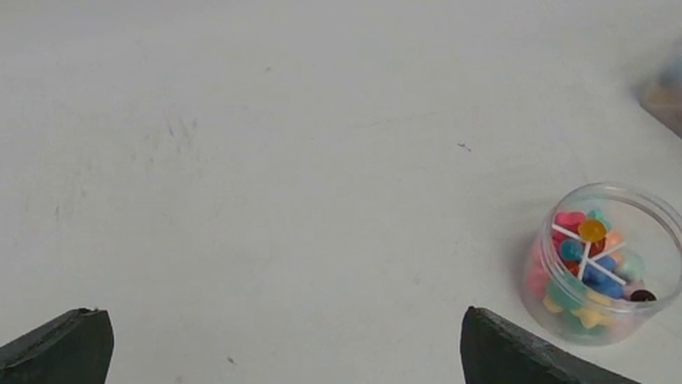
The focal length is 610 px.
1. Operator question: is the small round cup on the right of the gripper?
Yes.
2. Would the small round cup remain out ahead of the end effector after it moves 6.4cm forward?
Yes.
